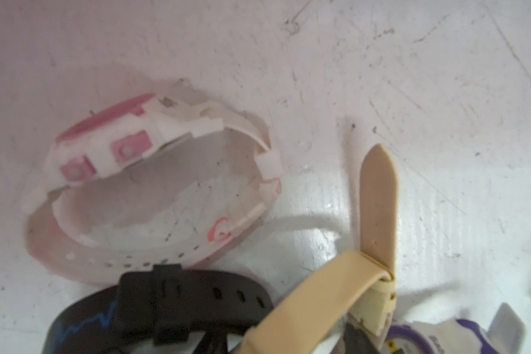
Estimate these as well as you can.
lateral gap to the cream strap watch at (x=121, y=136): 3.6 cm left
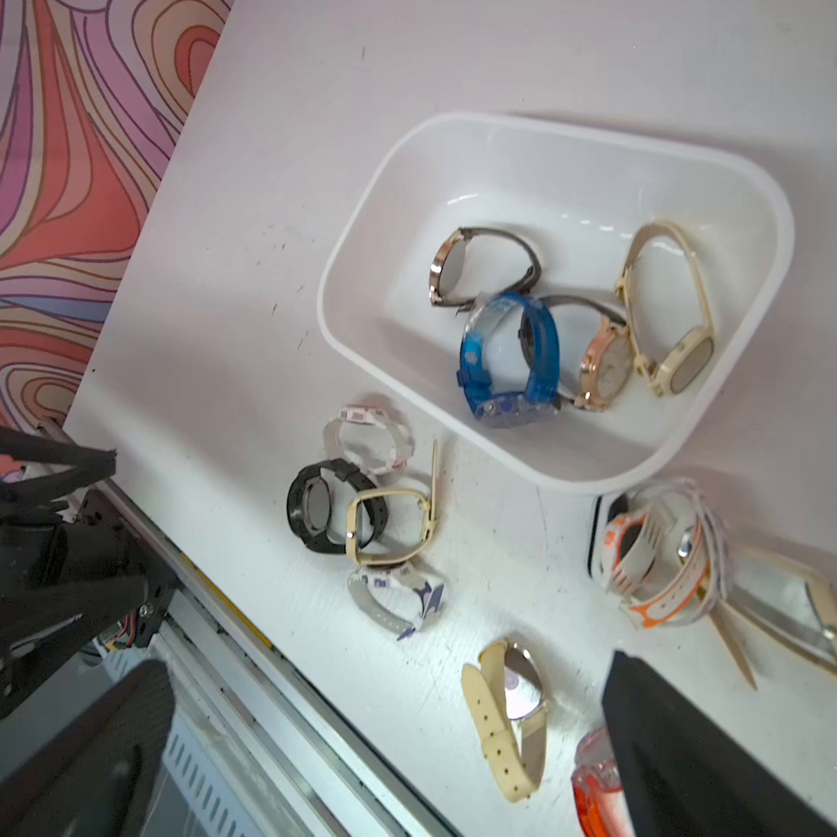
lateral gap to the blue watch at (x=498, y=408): 5.6 cm right
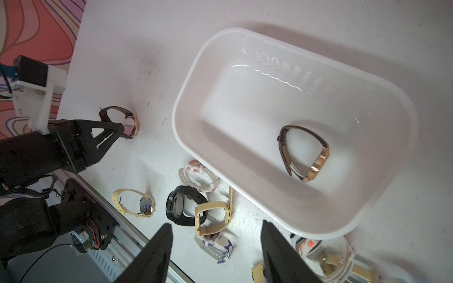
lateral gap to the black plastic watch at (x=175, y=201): 7.7 cm left
